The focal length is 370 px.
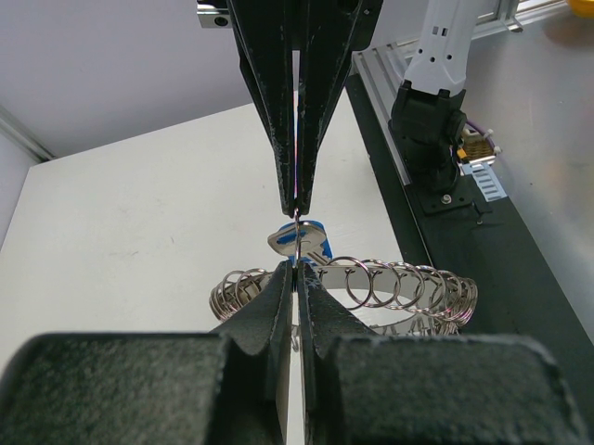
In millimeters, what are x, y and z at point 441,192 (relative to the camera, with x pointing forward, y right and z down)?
(527, 206, -52)

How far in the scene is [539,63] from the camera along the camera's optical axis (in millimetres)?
617

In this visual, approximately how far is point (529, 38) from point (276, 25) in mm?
734

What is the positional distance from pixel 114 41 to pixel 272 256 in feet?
1.62

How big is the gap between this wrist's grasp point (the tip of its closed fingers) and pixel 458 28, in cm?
37.8

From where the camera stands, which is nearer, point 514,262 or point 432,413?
point 432,413

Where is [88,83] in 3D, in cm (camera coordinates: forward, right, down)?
(71.0, -41.5, -28.5)

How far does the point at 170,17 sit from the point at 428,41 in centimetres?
46.4

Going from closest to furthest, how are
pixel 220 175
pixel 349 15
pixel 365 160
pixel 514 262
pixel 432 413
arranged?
pixel 432 413
pixel 349 15
pixel 514 262
pixel 365 160
pixel 220 175

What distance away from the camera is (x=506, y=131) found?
562mm

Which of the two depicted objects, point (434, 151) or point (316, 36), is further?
point (434, 151)

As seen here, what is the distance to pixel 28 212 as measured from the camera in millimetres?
709

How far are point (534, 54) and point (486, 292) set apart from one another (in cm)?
46.4

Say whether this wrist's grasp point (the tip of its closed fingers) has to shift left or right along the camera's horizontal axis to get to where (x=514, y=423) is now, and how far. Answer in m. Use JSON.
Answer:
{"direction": "right", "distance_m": 0.019}

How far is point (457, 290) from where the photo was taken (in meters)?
0.18

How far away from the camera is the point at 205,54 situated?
0.70 metres

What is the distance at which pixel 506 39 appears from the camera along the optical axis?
665 millimetres

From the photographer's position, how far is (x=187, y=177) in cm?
66.5

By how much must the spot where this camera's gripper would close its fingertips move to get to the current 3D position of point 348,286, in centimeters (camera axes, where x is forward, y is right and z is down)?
(1.3, 2.4, 0.8)

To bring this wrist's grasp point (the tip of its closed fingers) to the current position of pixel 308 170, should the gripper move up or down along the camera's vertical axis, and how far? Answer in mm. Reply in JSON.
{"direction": "up", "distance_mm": 40}

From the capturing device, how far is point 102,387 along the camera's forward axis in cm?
3.1

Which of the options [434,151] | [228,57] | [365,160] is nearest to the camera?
[434,151]

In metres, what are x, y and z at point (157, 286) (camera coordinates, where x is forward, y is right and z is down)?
(0.558, -0.218, 0.089)

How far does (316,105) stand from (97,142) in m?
0.85

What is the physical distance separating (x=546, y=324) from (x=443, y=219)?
176mm

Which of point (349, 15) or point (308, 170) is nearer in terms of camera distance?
point (349, 15)

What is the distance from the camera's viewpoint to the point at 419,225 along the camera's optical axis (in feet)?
1.70
